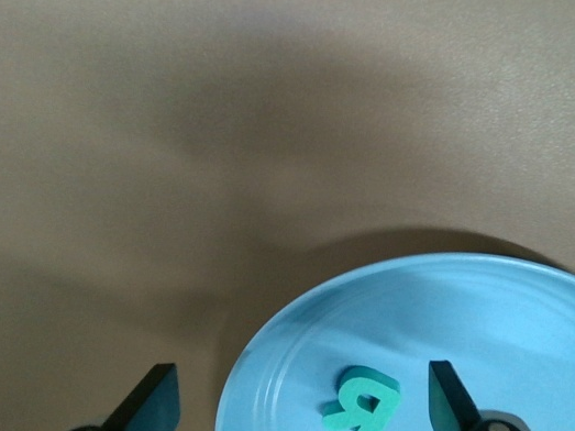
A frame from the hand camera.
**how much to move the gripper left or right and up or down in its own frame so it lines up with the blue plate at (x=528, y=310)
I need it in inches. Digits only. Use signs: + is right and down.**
(3.5, -0.8)

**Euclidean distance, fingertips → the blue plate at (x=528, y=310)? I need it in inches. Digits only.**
3.6

